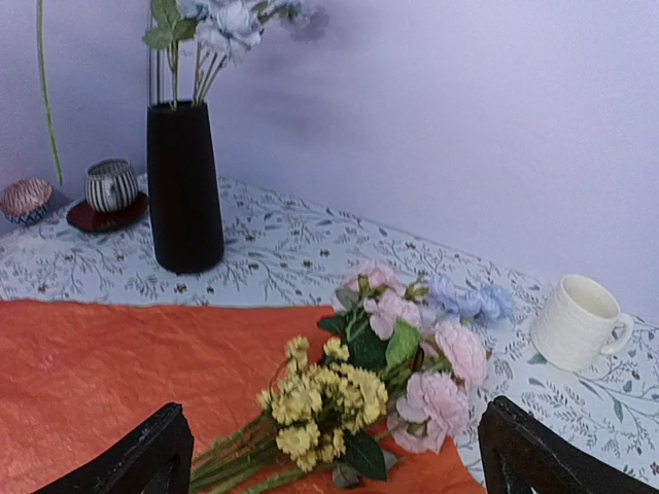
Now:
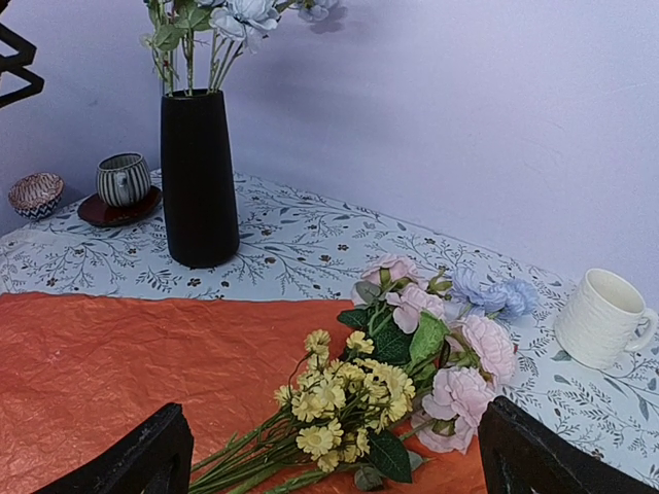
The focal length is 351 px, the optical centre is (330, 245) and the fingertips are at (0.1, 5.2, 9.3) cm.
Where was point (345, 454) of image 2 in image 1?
[323, 454]
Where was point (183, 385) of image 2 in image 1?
[171, 389]
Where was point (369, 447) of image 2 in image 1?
[345, 447]
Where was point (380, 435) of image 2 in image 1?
[356, 437]
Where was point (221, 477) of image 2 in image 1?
[208, 477]
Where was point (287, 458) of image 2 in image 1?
[269, 458]
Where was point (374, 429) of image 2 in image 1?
[350, 431]
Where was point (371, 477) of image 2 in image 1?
[347, 475]
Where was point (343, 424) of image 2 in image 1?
[320, 426]
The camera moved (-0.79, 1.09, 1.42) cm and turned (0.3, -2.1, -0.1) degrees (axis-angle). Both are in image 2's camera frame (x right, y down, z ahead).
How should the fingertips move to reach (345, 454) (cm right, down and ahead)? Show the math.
In image 1: (323, 454)
Lens distortion: too large to triangulate
Depth ≈ 20.8 cm
Right of the camera ≈ 1.0 cm
Down from the camera ≈ 14.1 cm
Offset = (right, down, depth) - fingertips = (1.0, 14.1, 20.8) - (0.1, 5.2, 9.3) = (0.9, 8.9, 11.5) cm
Between the fingers? no
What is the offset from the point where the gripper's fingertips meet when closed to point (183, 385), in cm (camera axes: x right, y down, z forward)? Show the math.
In image 1: (171, 389)
Lens distortion: too large to triangulate
Depth ≈ 27.5 cm
Right of the camera ≈ -13.0 cm
Down from the camera ≈ 12.4 cm
Offset = (right, down, depth) - fingertips = (-13.0, 12.4, 27.5) - (0.1, 5.2, 9.3) = (-13.1, 7.2, 18.2) cm
Between the fingers? no
